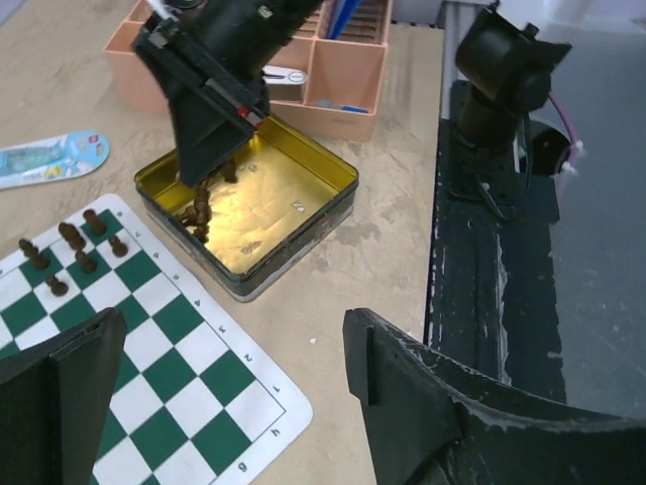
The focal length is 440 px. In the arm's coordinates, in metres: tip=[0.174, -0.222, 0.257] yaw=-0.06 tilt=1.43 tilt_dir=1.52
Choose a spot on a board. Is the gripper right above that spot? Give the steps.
Board: pixel (209, 413)
Going straight down, the gripper lands at: (273, 449)
Gap right in the image ~ -0.054 m
Gap up in the image ~ 0.028 m
Image right, in the arm's axes = (cos(yaw), sin(yaw)) = (cos(-0.06), sin(-0.06)) = (0.998, -0.060)
Image up, in the arm's axes = (-sin(yaw), cos(yaw)) = (0.060, 0.998)
Move = gap right * image right + gap up * image up = -0.054 * (0.998, -0.060) + 0.028 * (0.060, 0.998) = (-0.052, 0.031) m
New position = tip + move = (0.174, -0.222) + (-0.052, 0.031) = (0.122, -0.191) m
Length of the move = sqrt((-0.052)**2 + 0.031**2) = 0.061 m
Lined up (within 0.02 m)? 0.061 >= 0.02, so no
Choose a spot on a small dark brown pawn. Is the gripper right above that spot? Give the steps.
Small dark brown pawn: pixel (58, 285)
Going straight down, the gripper lands at: (273, 449)
Gap right in the image ~ -0.209 m
Gap up in the image ~ 0.145 m
Image right, in the arm's axes = (cos(yaw), sin(yaw)) = (cos(-0.06), sin(-0.06)) = (0.998, -0.060)
Image up, in the arm's axes = (-sin(yaw), cos(yaw)) = (0.060, 0.998)
Move = gap right * image right + gap up * image up = -0.209 * (0.998, -0.060) + 0.145 * (0.060, 0.998) = (-0.200, 0.157) m
New position = tip + move = (0.174, -0.222) + (-0.200, 0.157) = (-0.026, -0.065) m
Length of the move = sqrt((-0.200)**2 + 0.157**2) = 0.254 m
Lined up (within 0.02 m)? 0.254 >= 0.02, so no
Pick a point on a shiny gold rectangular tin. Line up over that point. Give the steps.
Shiny gold rectangular tin: pixel (281, 209)
Going straight down, the gripper lands at: (273, 449)
Gap right in the image ~ 0.012 m
Gap up in the image ~ 0.240 m
Image right, in the arm's axes = (cos(yaw), sin(yaw)) = (cos(-0.06), sin(-0.06)) = (0.998, -0.060)
Image up, in the arm's axes = (-sin(yaw), cos(yaw)) = (0.060, 0.998)
Move = gap right * image right + gap up * image up = 0.012 * (0.998, -0.060) + 0.240 * (0.060, 0.998) = (0.026, 0.239) m
New position = tip + move = (0.174, -0.222) + (0.026, 0.239) = (0.200, 0.017) m
Length of the move = sqrt(0.026**2 + 0.239**2) = 0.240 m
Already lined up (within 0.02 m)? 0.240 >= 0.02, so no
